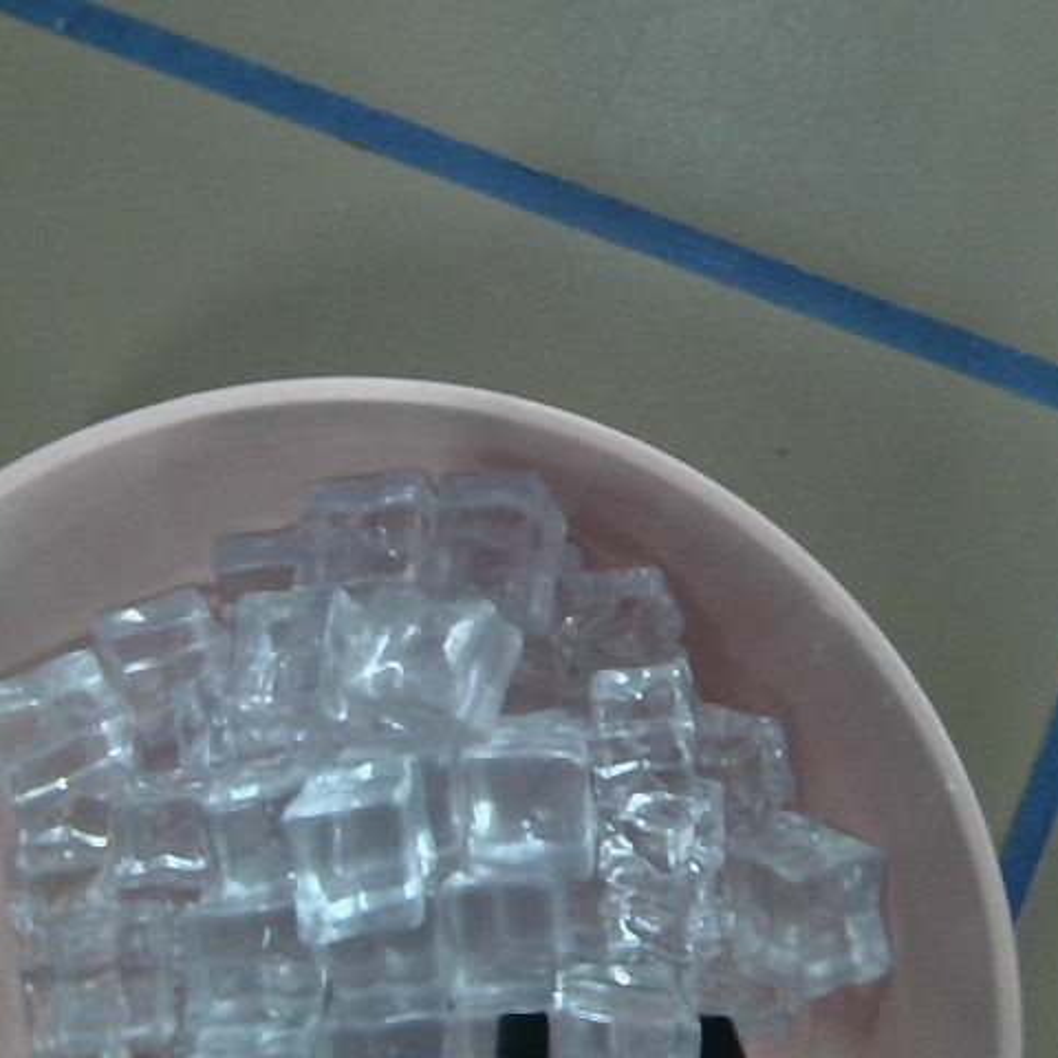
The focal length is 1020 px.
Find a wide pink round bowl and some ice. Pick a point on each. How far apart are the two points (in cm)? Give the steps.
Wide pink round bowl: at (109, 516), depth: about 17.3 cm
Ice: at (358, 821), depth: about 18.2 cm
Gap across the image: about 6.8 cm
Depth gap = 18.2 - 17.3 = 0.9 cm
Distance = sqrt(gap across the image^2 + depth gap^2) = sqrt(6.8^2 + 0.9^2) = 6.9 cm
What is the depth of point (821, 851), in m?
0.19
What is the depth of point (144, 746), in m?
0.20
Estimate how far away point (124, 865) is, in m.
0.20
